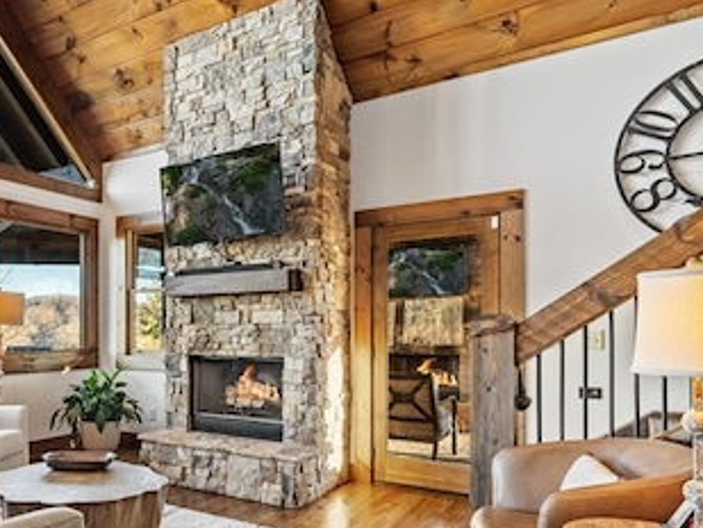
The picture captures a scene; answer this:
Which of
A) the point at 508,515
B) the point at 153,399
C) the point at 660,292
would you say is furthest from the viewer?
the point at 153,399

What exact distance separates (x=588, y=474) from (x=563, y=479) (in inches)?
9.4

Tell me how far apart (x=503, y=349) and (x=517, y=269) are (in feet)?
4.03

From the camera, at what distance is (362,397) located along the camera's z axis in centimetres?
478

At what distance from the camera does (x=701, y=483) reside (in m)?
1.96

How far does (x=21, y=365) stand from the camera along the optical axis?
500cm

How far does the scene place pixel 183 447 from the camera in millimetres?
4294

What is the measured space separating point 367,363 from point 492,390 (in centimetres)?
157

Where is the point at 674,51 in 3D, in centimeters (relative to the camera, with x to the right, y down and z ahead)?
(180, -121, 434)

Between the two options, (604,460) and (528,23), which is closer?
(604,460)

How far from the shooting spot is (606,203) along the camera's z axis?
437 cm

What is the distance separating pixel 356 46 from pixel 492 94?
3.31 feet

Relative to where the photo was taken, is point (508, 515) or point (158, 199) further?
point (158, 199)

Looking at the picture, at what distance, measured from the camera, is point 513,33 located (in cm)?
457

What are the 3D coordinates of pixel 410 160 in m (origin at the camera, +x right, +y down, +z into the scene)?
(0.37, -0.73, 4.86)

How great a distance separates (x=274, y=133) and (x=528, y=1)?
1.76m

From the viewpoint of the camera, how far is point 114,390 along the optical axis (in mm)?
5372

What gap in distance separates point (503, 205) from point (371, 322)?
1201 millimetres

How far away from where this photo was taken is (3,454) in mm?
3610

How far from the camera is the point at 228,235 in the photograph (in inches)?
181

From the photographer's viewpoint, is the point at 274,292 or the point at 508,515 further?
the point at 274,292

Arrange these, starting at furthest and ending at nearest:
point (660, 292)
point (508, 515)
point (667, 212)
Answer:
point (667, 212) > point (508, 515) > point (660, 292)

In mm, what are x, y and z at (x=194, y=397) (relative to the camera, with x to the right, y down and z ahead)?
(-1283, 1090, 4801)
